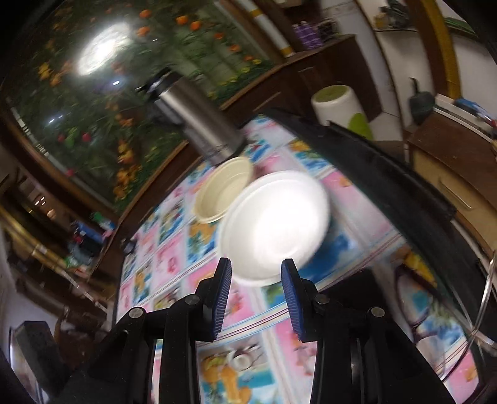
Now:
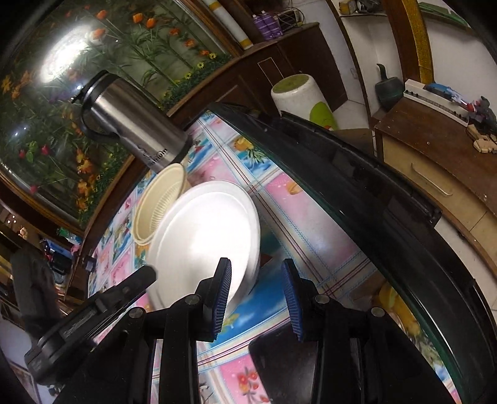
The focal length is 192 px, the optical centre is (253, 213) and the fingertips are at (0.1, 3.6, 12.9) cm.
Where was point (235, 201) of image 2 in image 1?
[306, 185]
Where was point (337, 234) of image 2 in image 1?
[378, 216]
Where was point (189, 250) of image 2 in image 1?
[255, 229]
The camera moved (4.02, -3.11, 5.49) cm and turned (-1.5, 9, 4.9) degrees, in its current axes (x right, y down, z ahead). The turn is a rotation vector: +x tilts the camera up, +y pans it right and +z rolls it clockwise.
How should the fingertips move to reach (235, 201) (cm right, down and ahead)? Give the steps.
Same point in image 1: (306, 185)
Lens distortion: too large to triangulate
Estimated depth ≈ 17.2 cm
Right of the camera = (x − centre x) × depth / focal length = (235 − 253) × 17.2 / 192 = -1.6 cm
Down from the camera = (y − centre y) × depth / focal length = (201 − 213) × 17.2 / 192 = -1.1 cm
From the fingertips = (right, down, depth) − fingertips = (-1.6, -1.1, 17.2) − (0.1, 3.6, 12.9) = (-1.7, -4.7, 4.3) cm
Would the fingertips close on that exact spot? no
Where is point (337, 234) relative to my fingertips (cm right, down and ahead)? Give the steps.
Same point in image 1: (378, 216)
Lens distortion: too large to triangulate
Estimated depth ≈ 15.4 cm
Right of the camera ≈ 7.3 cm
Down from the camera ≈ 1.8 cm
From the fingertips = (right, down, depth) − fingertips = (7.3, 1.8, 15.4) − (0.1, 3.6, 12.9) = (7.2, -1.8, 2.5) cm
Would the fingertips close on that exact spot? no
